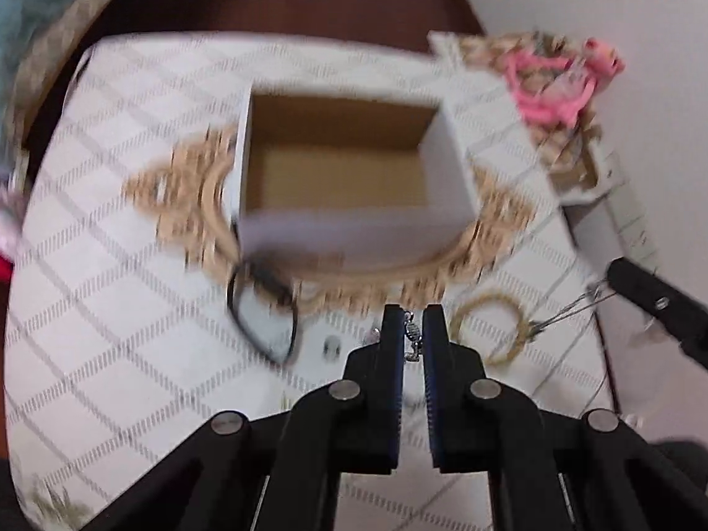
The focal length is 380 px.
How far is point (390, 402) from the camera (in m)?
0.078
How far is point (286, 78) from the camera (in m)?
0.387
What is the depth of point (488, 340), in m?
0.320
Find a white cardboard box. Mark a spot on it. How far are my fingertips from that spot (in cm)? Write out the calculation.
Where the fingertips would meet: pixel (409, 314), depth ≈ 13.1 cm
White cardboard box: pixel (336, 182), depth ≈ 34.4 cm
Ahead = object depth - fingertip depth = 34.4 - 13.1 = 21.3 cm
Right of the fingertips ≈ -6.8 cm
Down from the fingertips ≈ -6.6 cm
Distance = √(ahead² + right² + down²) = √(21.3² + (-6.8)² + (-6.6)²) = 23.3 cm
